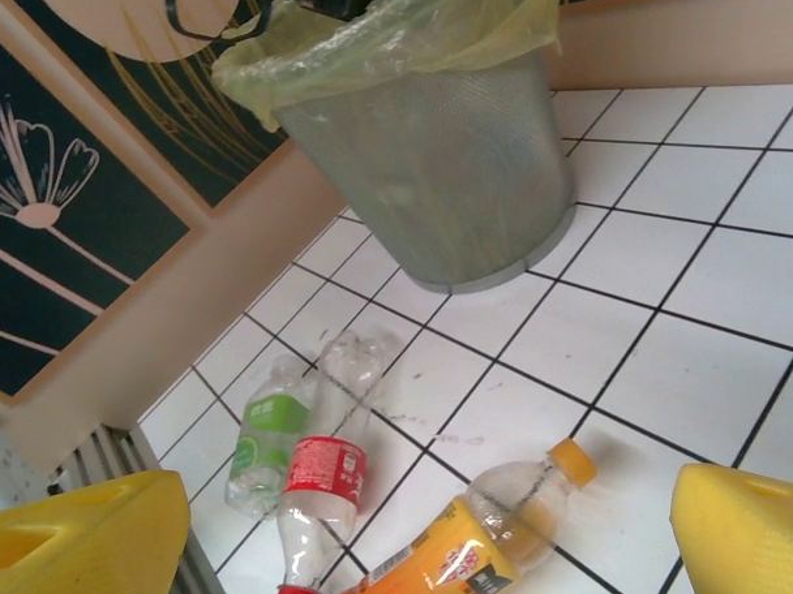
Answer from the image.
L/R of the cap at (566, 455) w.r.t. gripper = Right.
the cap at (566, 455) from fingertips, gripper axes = 93 mm to the right / 160 mm down / 183 mm forward.
